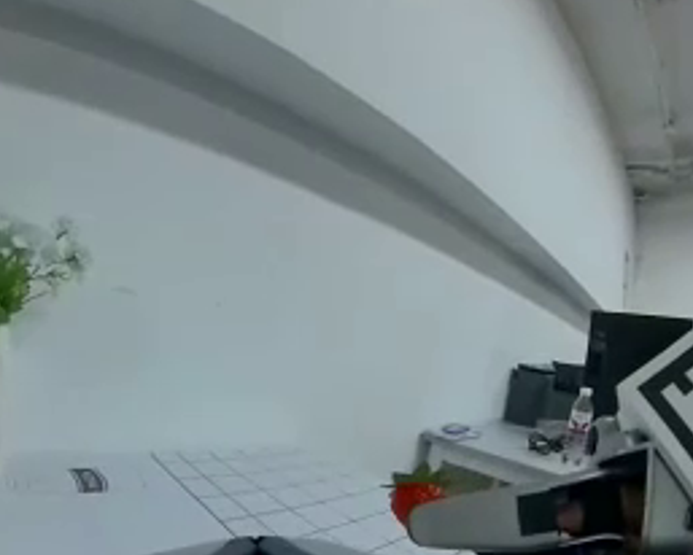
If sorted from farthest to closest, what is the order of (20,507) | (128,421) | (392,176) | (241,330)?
(392,176) > (241,330) > (128,421) > (20,507)

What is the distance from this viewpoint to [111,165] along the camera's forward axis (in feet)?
1.703

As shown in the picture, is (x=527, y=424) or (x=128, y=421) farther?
(x=527, y=424)

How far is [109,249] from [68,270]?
6.7cm

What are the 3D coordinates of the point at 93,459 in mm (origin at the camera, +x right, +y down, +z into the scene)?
(-364, 260, 477)

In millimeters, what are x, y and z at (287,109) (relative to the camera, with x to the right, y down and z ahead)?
(-99, -307, 723)

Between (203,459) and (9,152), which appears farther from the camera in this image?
(203,459)

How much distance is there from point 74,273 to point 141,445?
288mm

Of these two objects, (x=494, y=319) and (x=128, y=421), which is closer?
(x=128, y=421)

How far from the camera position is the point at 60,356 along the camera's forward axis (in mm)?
467

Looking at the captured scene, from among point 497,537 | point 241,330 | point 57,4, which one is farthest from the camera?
point 241,330

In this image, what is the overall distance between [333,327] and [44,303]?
0.528m

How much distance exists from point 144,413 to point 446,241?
2.750 feet

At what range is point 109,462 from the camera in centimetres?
48.6

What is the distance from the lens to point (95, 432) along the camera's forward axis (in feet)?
1.621

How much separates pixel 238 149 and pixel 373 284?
0.403 meters

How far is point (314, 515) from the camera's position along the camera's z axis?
491 mm

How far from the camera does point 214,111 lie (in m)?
0.629

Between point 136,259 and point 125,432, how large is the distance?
267mm

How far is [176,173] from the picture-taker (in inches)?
23.21

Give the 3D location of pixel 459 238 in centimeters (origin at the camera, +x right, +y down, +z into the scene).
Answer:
(30.9, -10.9, 113.4)

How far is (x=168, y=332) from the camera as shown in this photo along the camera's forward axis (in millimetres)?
583

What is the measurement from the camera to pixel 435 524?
0.566 ft
